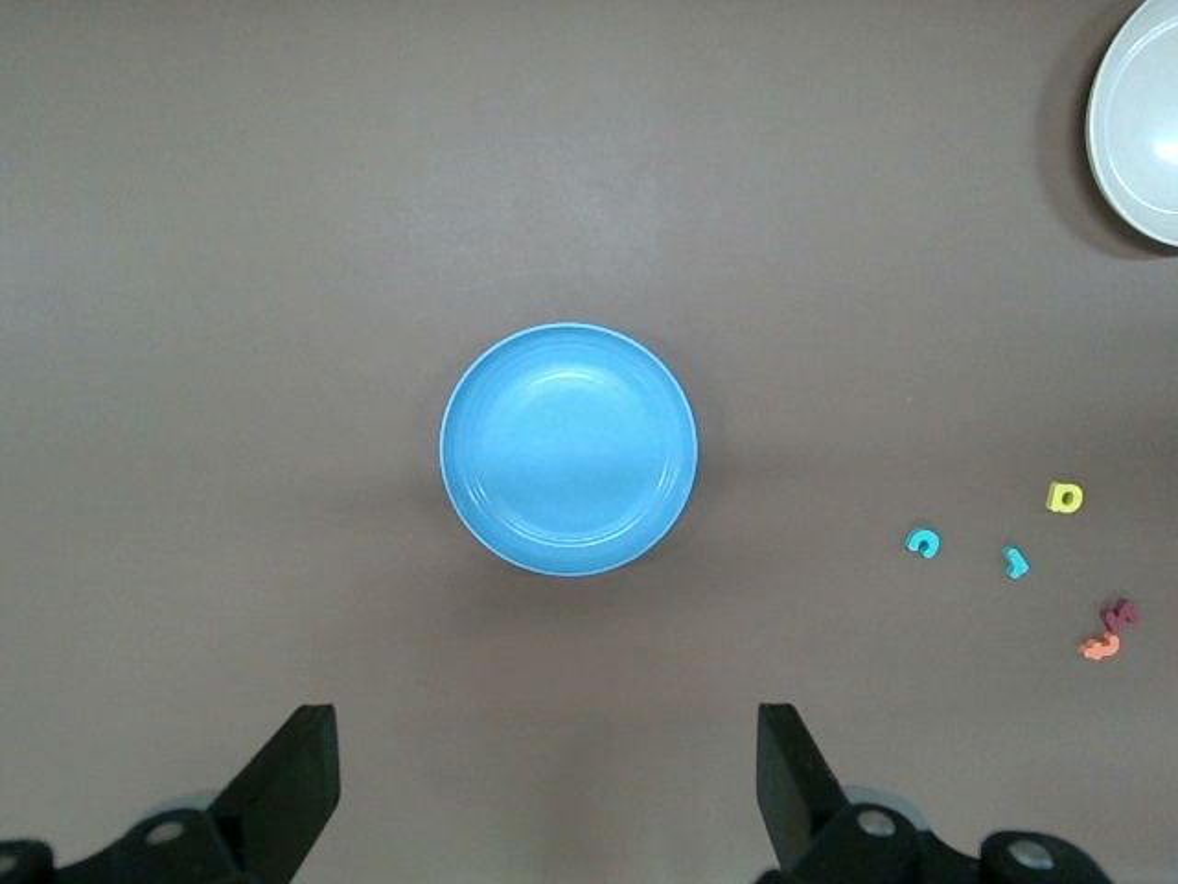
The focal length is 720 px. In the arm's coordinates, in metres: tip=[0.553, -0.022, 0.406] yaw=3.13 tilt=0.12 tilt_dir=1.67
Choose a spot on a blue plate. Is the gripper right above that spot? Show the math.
Blue plate: pixel (571, 450)
Going straight down, the gripper lands at: (574, 424)
Offset right in the image ≈ -0.003 m
Offset up in the image ≈ -0.020 m
Image right, in the arm's axes = (cos(yaw), sin(yaw)) = (cos(3.13), sin(3.13)) = (-1.000, 0.012)
Image up, in the arm's axes = (-sin(yaw), cos(yaw)) = (-0.012, -1.000)
Move = offset right × image right + offset up × image up = -0.003 × (-1.000, 0.012) + (-0.020) × (-0.012, -1.000) = (0.003, 0.020) m
New position = tip + move = (0.553, -0.022) + (0.003, 0.020) = (0.556, -0.002) m
Length of the move = √(0.003² + 0.020²) = 0.02022 m
Lined up (within 0.02 m)? 0.02022 ≥ 0.02, so no
